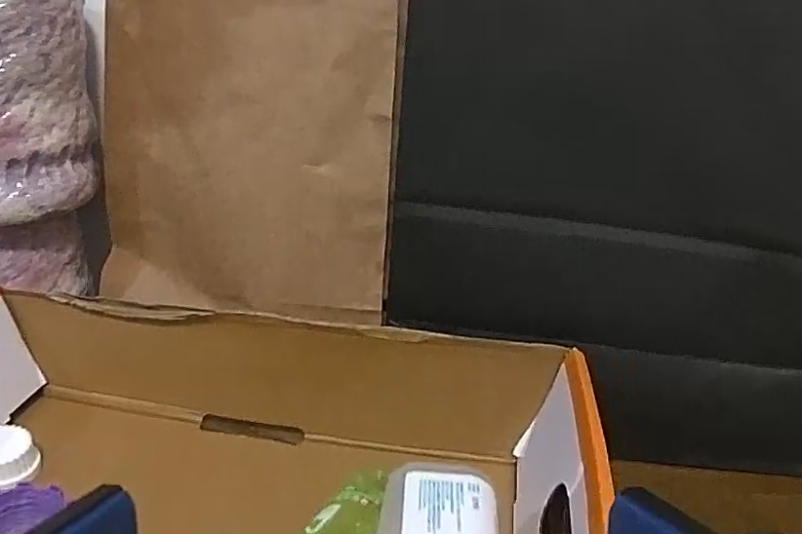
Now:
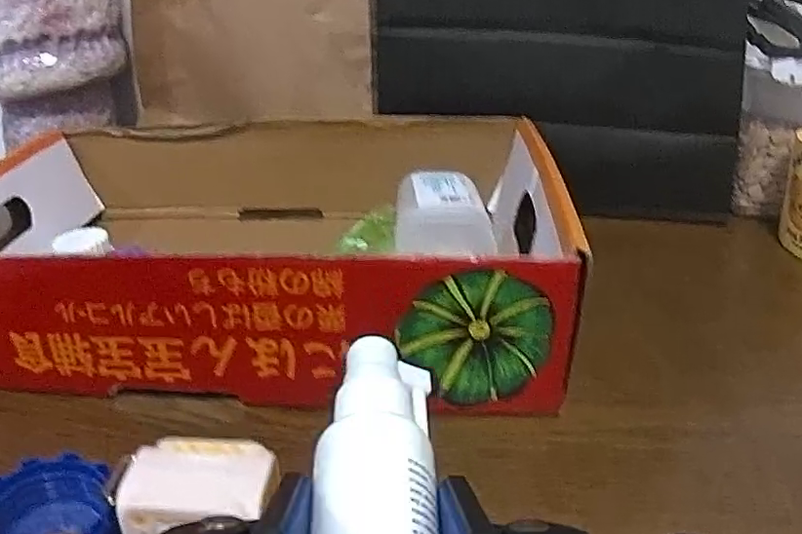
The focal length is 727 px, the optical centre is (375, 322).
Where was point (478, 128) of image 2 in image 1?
[513, 354]
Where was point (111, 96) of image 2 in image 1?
[78, 229]
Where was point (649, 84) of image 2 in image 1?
[739, 304]
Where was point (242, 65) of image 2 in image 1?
[226, 219]
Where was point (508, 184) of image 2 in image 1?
[543, 441]
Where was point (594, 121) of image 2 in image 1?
[663, 347]
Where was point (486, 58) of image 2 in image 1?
[533, 256]
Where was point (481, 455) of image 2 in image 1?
out of view
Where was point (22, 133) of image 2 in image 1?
out of view
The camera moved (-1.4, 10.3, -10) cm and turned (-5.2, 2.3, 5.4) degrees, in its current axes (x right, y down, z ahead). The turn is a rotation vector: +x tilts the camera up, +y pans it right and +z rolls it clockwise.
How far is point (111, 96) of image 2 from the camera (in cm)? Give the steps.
Match in image 1: (78, 229)
Lens distortion: too large to triangulate
Estimated depth: about 57.2 cm
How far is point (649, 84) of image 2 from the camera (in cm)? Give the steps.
Match in image 1: (739, 304)
Lens distortion: too large to triangulate
Estimated depth: about 44.2 cm
